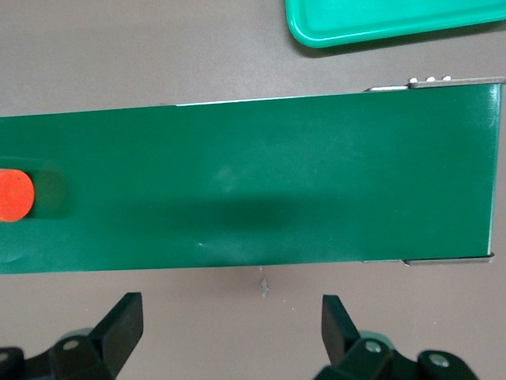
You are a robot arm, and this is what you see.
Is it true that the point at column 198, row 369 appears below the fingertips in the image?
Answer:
yes
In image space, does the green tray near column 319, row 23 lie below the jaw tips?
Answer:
no
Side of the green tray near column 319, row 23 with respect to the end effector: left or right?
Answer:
right
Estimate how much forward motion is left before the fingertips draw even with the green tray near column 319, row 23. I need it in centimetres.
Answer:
17.2
